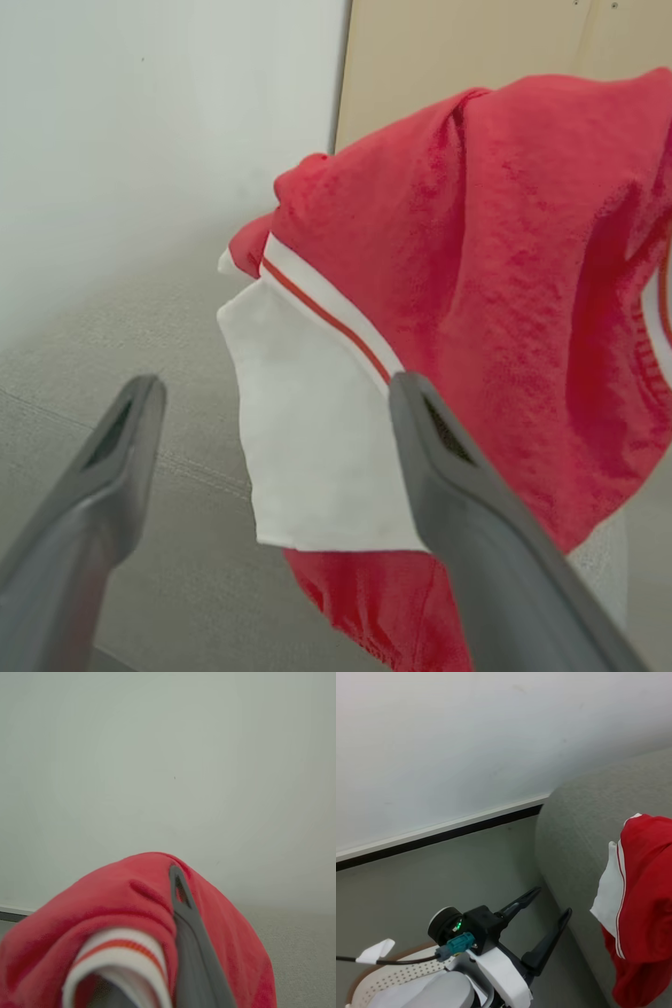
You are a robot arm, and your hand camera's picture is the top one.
- real distance the point at (119,158) to the point at (20,628) (mm): 905
- the point at (20,628) vs the point at (602,463) nearer camera: point at (20,628)
- the point at (74,103) camera distance (mm): 738
- closer one (the point at (119,158), the point at (104,350)): point at (104,350)
- line length the point at (78,249) to the point at (602,463) (mm): 806
- the point at (21,324) depth estimate (mm): 743
- depth to the point at (78,249) (mm): 817
